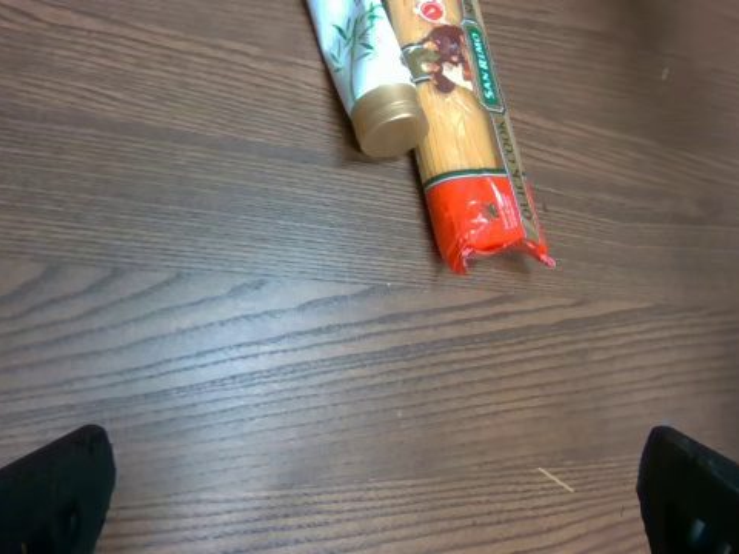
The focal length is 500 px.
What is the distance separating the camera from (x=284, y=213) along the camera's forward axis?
0.316 m

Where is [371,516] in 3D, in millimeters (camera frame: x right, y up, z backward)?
(1, -140, -291)

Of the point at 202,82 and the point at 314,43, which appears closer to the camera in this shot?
the point at 202,82

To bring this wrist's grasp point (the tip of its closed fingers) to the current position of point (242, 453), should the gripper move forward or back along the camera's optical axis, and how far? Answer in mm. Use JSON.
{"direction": "forward", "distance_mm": 177}

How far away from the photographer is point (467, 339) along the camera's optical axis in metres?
0.345

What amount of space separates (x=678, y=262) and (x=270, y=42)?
1.291 ft

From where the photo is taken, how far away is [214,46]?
1.070ft

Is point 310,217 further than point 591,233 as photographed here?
No

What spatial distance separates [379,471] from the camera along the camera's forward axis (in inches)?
11.77

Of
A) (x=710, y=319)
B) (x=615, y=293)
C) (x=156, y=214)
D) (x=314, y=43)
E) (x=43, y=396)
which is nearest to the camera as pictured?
(x=43, y=396)

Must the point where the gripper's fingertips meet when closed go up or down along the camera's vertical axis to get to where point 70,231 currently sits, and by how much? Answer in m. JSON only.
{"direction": "up", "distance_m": 0.058}

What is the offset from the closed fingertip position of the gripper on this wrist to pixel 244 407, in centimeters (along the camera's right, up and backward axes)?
(-6.9, -3.9, -18.3)

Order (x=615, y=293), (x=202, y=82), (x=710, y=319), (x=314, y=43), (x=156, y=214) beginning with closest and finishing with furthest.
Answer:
1. (x=156, y=214)
2. (x=202, y=82)
3. (x=314, y=43)
4. (x=615, y=293)
5. (x=710, y=319)

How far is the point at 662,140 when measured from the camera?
48.6 cm

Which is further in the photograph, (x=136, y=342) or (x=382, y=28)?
(x=382, y=28)

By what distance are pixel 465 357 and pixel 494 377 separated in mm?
26

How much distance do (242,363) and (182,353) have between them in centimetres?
3.3

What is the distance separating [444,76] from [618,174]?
0.203 meters

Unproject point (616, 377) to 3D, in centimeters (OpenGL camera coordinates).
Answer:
(19.3, -7.9, -38.9)

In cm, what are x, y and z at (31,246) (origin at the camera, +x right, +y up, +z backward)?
(-17.6, 1.6, -25.8)

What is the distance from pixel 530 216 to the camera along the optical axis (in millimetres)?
353

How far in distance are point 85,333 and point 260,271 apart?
3.88 inches

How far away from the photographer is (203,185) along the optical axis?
0.301 metres

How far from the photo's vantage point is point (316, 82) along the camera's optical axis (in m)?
0.350

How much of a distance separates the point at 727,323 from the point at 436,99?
345mm

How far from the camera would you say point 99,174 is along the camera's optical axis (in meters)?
0.279

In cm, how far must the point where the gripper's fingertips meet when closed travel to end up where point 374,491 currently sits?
22.1
